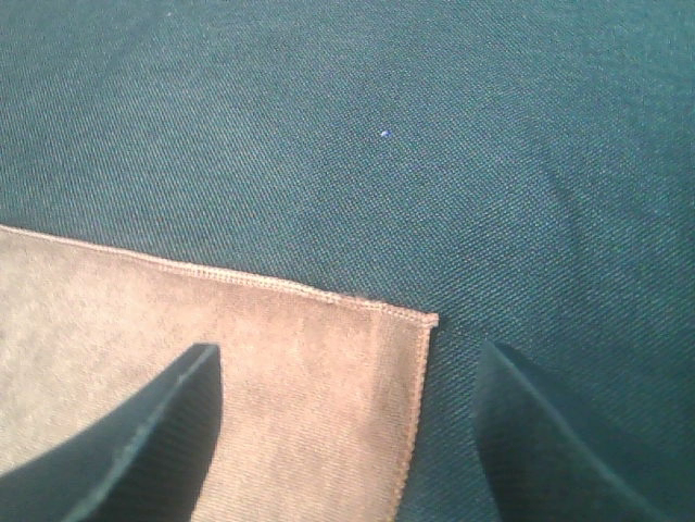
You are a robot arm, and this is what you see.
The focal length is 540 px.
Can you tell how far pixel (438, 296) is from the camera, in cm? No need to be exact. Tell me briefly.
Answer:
Looks like 21 cm.
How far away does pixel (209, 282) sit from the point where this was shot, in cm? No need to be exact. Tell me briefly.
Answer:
Somewhere near 23 cm.
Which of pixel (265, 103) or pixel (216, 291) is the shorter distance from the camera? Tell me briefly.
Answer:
That would be pixel (216, 291).
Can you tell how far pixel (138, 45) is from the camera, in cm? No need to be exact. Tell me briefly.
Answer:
I'd say 30 cm.
